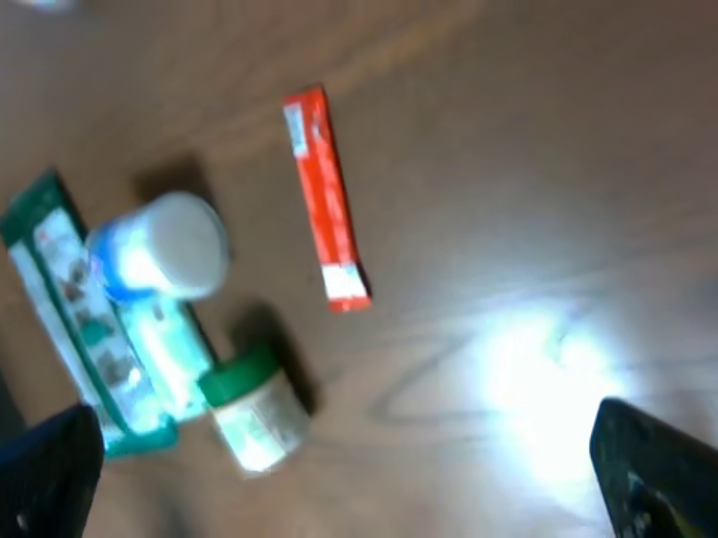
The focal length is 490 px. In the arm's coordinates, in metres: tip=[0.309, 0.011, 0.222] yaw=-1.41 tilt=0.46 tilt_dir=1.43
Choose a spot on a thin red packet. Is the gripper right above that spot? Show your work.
Thin red packet: at (304, 105)
Going straight down, the gripper lands at: (506, 223)
Error right in the picture ≈ -0.139 m
Error up in the picture ≈ 0.070 m
Picture right, in the arm's axes = (cos(yaw), sin(yaw)) = (cos(-1.41), sin(-1.41)) = (0.160, -0.987)
Picture up, in the arm's axes = (-sin(yaw), cos(yaw)) = (0.987, 0.160)
Move = error right * picture right + error up * picture up = -0.139 * (0.160, -0.987) + 0.070 * (0.987, 0.160) = (0.047, 0.148) m
Target = tip + move = (0.309, 0.011) + (0.047, 0.148) = (0.356, 0.159) m
Length of the move = sqrt(0.047^2 + 0.148^2) = 0.155 m
Lined up (within 0.02 m)? 0.155 >= 0.02, so no
